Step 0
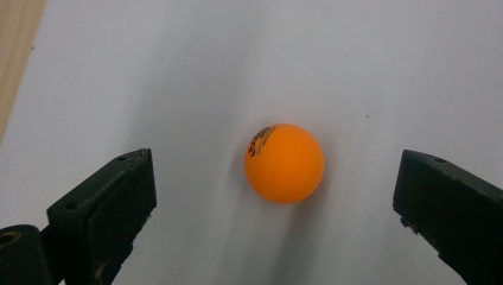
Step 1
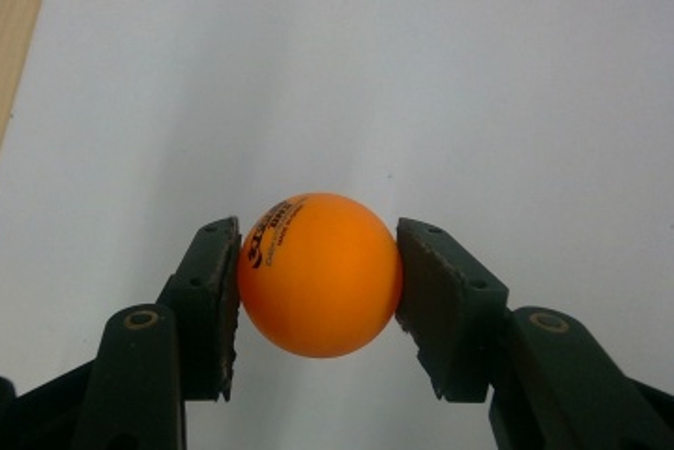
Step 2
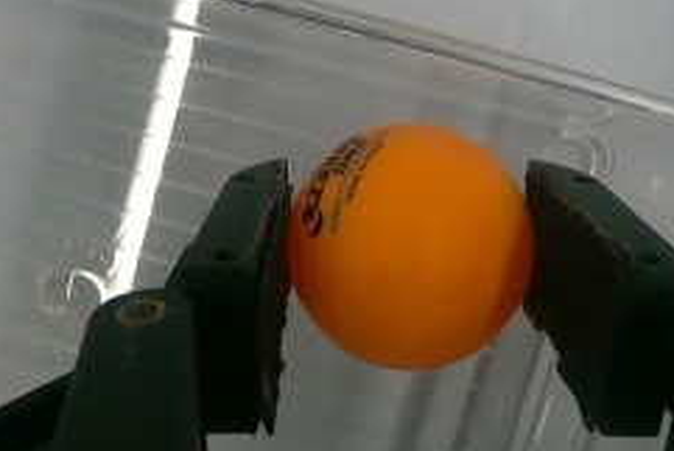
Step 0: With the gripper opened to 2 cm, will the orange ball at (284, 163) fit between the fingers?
no
